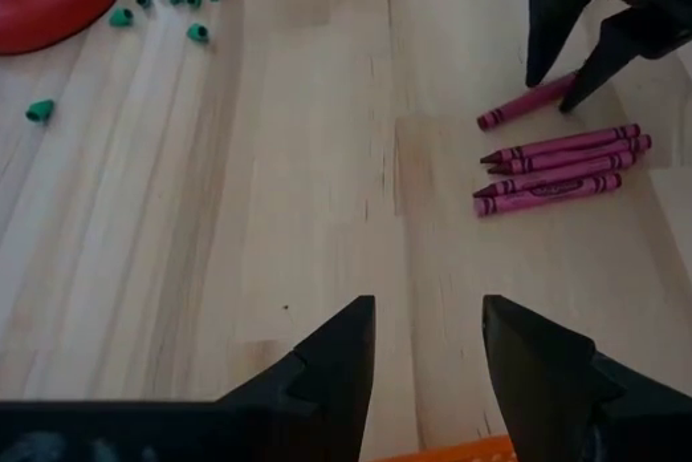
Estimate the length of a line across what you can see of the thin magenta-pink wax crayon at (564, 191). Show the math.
Actual size ≈ 8.1 cm
Opposite edges: (475, 208), (621, 181)
Size in the image = √((621 − 475)² + (208 − 181)²) = 148 px
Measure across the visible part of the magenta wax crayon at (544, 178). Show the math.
Actual size ≈ 9.3 cm
Opposite edges: (473, 195), (635, 158)
Size in the image = √((635 − 473)² + (195 − 158)²) = 166 px
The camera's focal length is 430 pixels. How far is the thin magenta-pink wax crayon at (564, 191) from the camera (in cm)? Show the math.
Depth = focal length × actual size ÷ size in the image = 430 × 8.1 ÷ 148 = 23.5 cm
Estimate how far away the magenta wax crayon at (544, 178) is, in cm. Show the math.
Depth = focal length × actual size ÷ size in the image = 430 × 9.3 ÷ 166 = 24.1 cm
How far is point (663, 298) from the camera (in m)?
0.207
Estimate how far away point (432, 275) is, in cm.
22.7
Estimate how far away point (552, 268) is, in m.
0.221
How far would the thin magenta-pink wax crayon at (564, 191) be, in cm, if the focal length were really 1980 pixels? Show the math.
Depth = focal length × actual size ÷ size in the image = 1980 × 8.1 ÷ 148 = 108.4 cm
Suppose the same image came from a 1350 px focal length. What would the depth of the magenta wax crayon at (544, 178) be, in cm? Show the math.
Depth = focal length × actual size ÷ size in the image = 1350 × 9.3 ÷ 166 = 75.6 cm
